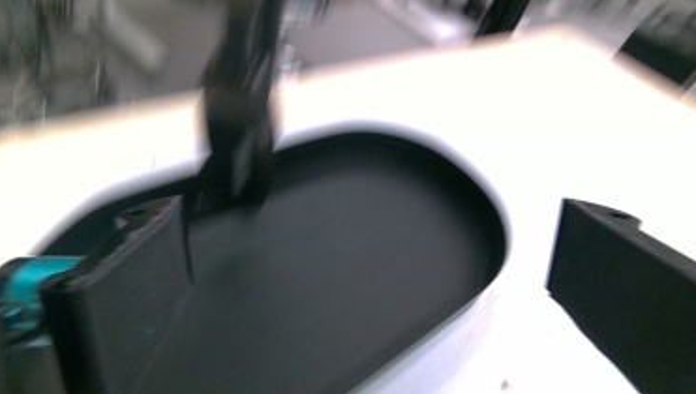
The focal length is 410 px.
| the spot at pixel (x=137, y=106) distance from lens | 132.6 centimetres |
| deeper of the spot at pixel (x=584, y=177) and the spot at pixel (x=381, y=42) | the spot at pixel (x=381, y=42) |
| the spot at pixel (x=42, y=136) distance from lens | 30.0 centimetres |
